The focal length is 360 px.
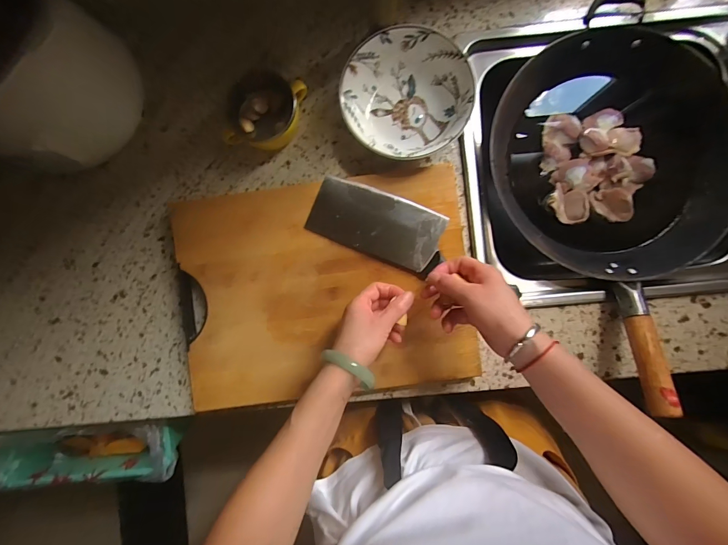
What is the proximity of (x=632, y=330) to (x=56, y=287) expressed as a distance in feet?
2.637

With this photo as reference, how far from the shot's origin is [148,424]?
546 millimetres

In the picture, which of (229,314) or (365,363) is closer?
(365,363)

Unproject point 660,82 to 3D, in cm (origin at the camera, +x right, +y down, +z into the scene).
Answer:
(43.4, -27.9, 52.2)

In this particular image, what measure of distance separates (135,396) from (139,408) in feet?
0.060

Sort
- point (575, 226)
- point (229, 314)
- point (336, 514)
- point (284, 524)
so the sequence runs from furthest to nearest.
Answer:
point (575, 226)
point (229, 314)
point (336, 514)
point (284, 524)

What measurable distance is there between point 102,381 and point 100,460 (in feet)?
0.625

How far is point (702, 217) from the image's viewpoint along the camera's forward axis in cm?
51.2

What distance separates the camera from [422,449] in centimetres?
38.5

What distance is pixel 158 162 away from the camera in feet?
1.726

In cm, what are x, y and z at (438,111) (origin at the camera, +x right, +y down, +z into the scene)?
(10.5, -22.8, 50.3)

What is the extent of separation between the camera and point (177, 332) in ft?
1.713

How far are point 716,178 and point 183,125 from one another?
77.6cm

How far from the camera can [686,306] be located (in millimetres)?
500

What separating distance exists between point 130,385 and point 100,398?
0.047 meters

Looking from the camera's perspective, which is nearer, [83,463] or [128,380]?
[128,380]

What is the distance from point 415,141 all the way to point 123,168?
0.431 metres

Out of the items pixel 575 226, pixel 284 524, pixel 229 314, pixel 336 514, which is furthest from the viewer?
pixel 575 226

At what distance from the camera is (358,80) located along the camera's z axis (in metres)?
0.495

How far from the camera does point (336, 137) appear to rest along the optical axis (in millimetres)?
518

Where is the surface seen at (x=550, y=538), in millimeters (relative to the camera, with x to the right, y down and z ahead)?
(122, 175, 234)

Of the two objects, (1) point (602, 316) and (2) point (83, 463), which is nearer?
(1) point (602, 316)

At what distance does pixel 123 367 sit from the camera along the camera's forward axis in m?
0.522
